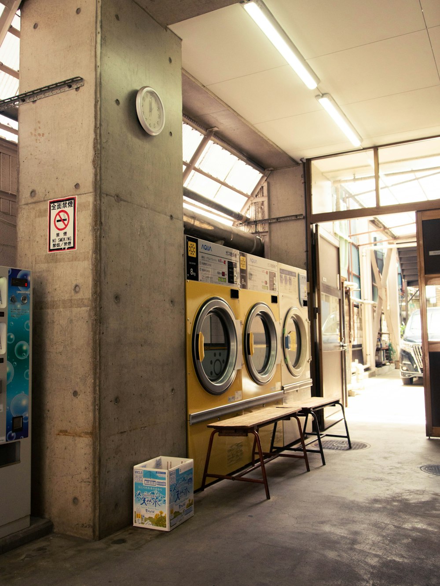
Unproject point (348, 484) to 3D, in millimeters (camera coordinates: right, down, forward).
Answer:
(1013, 1511, 3939)

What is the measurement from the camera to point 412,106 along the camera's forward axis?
17.1 ft

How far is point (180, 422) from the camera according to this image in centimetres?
364

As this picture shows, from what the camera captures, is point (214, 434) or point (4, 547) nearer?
point (4, 547)

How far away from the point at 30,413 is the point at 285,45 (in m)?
3.28

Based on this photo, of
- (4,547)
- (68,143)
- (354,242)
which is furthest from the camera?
(354,242)

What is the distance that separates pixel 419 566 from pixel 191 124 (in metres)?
4.42

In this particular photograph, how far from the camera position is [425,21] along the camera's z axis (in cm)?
381

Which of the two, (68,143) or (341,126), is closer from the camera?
(68,143)

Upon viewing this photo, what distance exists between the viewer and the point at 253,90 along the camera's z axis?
4.83m

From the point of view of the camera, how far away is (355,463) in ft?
15.1

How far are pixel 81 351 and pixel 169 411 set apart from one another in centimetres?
85

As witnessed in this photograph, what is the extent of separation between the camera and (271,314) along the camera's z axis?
16.9 ft

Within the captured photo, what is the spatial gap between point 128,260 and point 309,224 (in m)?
3.76

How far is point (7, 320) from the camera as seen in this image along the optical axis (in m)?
2.86

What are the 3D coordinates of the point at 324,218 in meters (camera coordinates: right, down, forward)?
(1.34, -0.96, 6.43)

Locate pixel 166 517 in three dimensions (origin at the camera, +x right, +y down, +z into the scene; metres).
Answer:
(-0.32, 1.34, 2.99)

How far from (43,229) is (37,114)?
79 centimetres

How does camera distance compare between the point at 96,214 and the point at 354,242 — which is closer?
the point at 96,214

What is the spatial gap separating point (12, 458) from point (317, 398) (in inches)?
131

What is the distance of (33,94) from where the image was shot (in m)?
3.35

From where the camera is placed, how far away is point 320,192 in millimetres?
6777

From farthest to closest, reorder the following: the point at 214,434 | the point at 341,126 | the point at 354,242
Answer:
the point at 354,242, the point at 341,126, the point at 214,434
